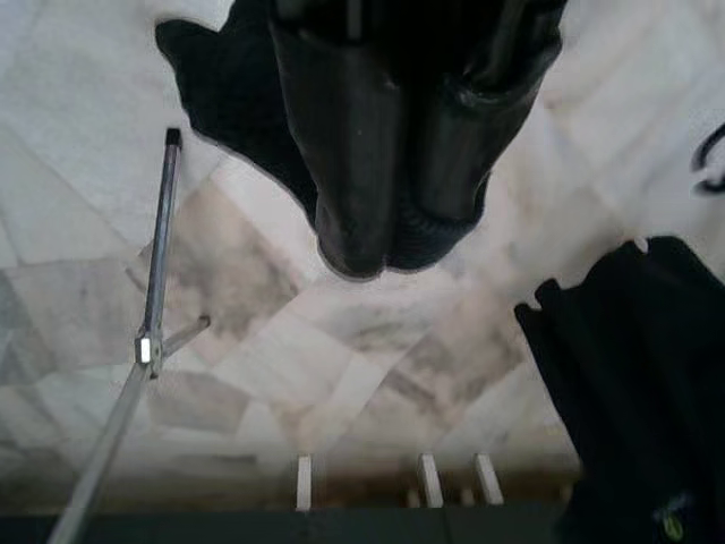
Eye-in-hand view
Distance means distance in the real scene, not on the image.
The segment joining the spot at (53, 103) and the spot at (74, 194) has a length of 6 inches.
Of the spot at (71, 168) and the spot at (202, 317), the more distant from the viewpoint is the spot at (202, 317).
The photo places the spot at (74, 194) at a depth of 32 inches.
